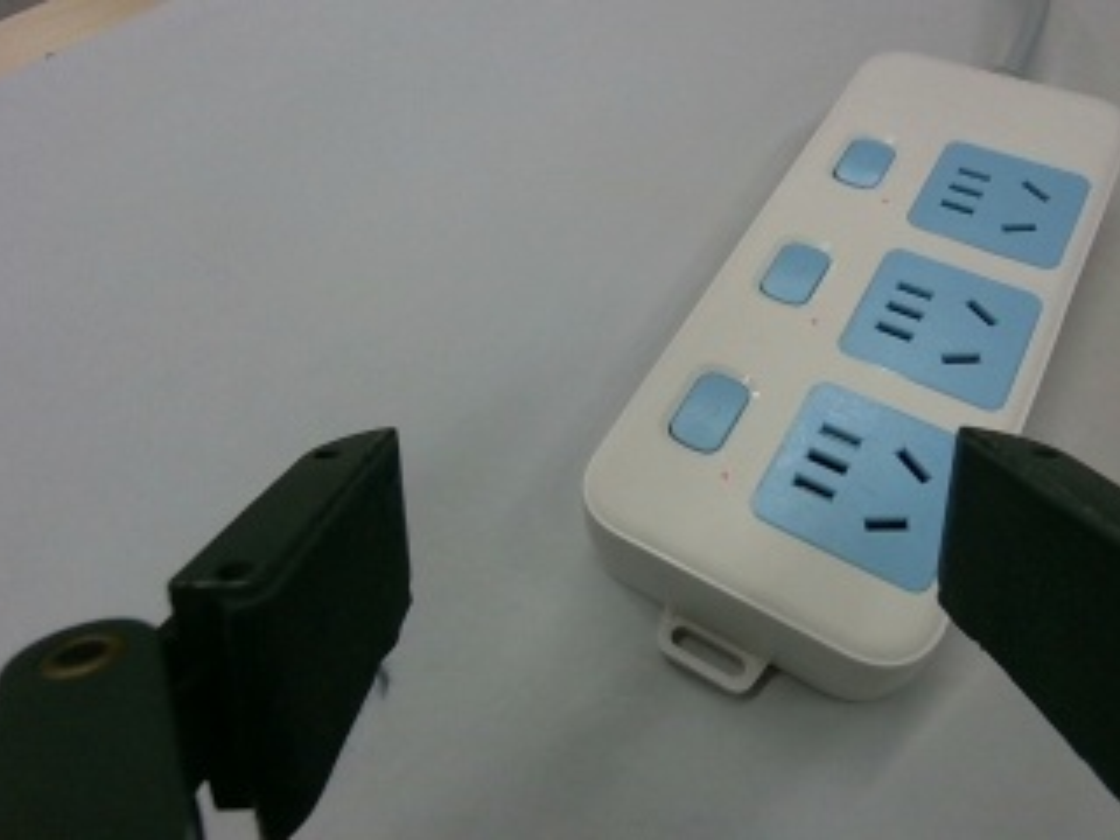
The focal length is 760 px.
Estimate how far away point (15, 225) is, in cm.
24.8
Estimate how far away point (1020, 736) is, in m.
0.14
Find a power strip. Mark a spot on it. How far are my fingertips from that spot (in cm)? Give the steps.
Where the fingertips would meet: at (681, 470), depth ~ 11.4 cm
Power strip: at (866, 337), depth ~ 16.3 cm
Forward = object depth - fingertip depth = 16.3 - 11.4 = 4.9 cm
Right of the fingertips ~ 4.4 cm
Down from the fingertips ~ -2.5 cm
Total distance = sqrt(forward**2 + right**2 + down**2) = sqrt(4.9**2 + 4.4**2 + (-2.5)**2) = 7.0 cm
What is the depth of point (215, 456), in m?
0.19
